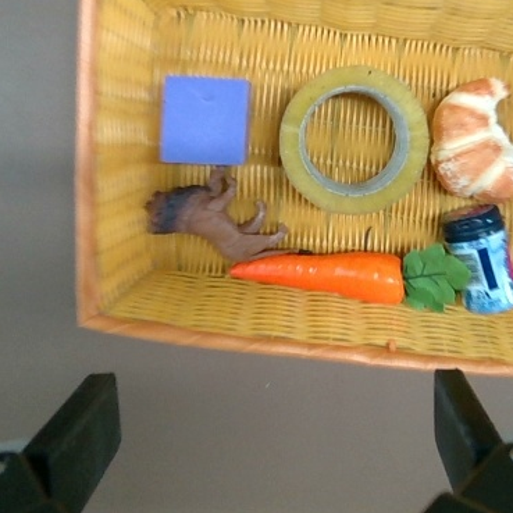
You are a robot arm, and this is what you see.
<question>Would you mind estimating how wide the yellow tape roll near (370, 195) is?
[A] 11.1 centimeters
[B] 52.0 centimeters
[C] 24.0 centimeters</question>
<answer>[A] 11.1 centimeters</answer>
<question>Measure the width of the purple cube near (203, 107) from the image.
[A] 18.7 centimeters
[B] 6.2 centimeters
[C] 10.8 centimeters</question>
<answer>[B] 6.2 centimeters</answer>
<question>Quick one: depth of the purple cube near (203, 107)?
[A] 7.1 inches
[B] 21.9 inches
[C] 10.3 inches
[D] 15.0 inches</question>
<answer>[D] 15.0 inches</answer>
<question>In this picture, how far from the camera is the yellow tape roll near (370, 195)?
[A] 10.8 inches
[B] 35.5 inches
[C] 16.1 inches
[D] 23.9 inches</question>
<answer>[C] 16.1 inches</answer>
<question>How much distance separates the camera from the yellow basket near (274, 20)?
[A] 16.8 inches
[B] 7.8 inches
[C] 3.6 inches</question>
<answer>[A] 16.8 inches</answer>
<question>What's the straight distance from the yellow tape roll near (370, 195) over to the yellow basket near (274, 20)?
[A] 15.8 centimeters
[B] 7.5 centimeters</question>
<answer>[A] 15.8 centimeters</answer>
